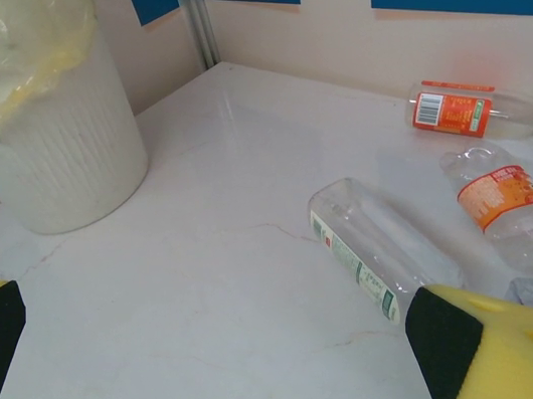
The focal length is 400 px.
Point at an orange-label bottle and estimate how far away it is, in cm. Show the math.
Position in the image: (505, 190)
Endpoints: (486, 175), (507, 211)
Span in pixels = √((507 − 486)² + (211 − 175)²) = 42 px
Real span ≈ 3.8 cm
Depth = focal length × real span ÷ span in pixels = 400 × 3.8 ÷ 42 = 36.2 cm
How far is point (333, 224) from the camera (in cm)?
35.8
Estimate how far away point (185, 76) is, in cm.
88.2
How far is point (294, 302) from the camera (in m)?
0.37
